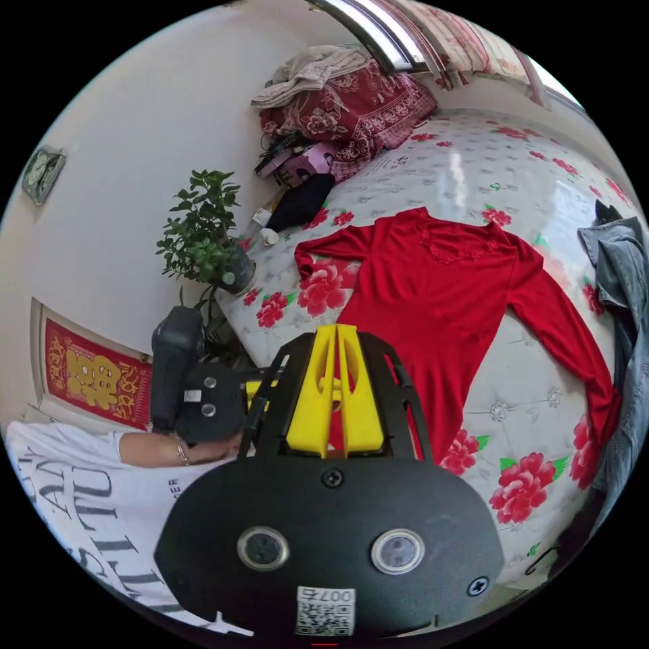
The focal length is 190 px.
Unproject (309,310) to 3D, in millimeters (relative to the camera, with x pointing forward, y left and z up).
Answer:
(527, 38, 58)

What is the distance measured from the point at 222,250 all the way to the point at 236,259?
15.2cm

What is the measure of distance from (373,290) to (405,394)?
38.7cm

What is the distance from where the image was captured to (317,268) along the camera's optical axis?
57.6cm

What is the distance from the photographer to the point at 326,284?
20.76 inches

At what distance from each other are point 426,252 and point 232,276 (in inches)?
23.09

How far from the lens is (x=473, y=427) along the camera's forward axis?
0.23 metres

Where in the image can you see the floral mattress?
[472, 170]

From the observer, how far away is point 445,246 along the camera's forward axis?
375 mm

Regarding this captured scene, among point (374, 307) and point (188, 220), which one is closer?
point (374, 307)

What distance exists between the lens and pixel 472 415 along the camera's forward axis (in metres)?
0.24

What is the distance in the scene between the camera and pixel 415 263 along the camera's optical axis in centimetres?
40.1

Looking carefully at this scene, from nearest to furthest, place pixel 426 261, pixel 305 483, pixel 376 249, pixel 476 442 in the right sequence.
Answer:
pixel 305 483, pixel 476 442, pixel 426 261, pixel 376 249

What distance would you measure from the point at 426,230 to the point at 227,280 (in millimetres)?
620

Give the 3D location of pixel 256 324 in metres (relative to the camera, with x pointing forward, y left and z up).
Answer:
(0.630, 0.232, 0.023)

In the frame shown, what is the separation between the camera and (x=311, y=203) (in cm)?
68.9

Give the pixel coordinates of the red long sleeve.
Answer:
(439, 297)

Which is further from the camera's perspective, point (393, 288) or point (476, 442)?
point (393, 288)

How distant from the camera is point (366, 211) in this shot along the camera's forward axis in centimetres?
56.9
